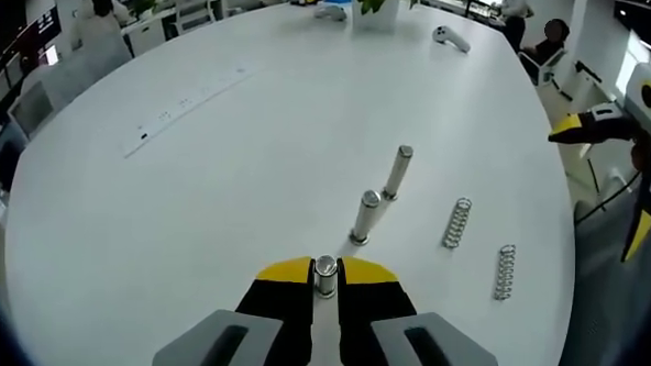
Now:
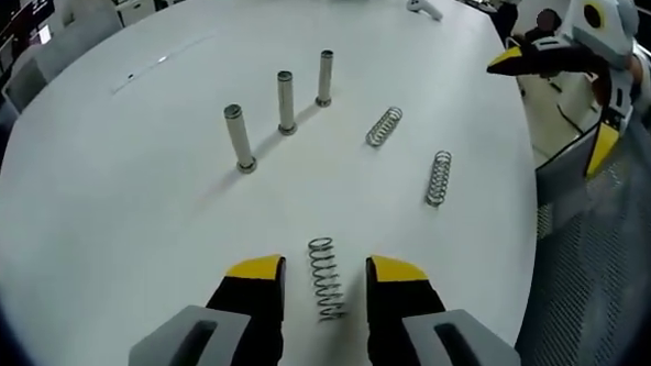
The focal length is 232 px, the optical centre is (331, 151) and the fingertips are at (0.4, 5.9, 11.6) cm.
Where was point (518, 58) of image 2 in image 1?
[578, 129]
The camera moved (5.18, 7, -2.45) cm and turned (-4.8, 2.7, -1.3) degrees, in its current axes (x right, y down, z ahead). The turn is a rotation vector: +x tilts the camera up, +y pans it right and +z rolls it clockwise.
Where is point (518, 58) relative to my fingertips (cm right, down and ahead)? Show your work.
In image 1: (578, 129)
Lens distortion: too large to triangulate
Depth by eye: about 17.0 cm
Right of the camera: about 19.7 cm
Down from the camera: about -9.8 cm
From the fingertips = (right, down, depth) - fingertips = (19.7, -9.8, 17.0) - (0.4, 5.9, 11.6) = (19.3, -15.7, 5.4) cm
Between the fingers? no
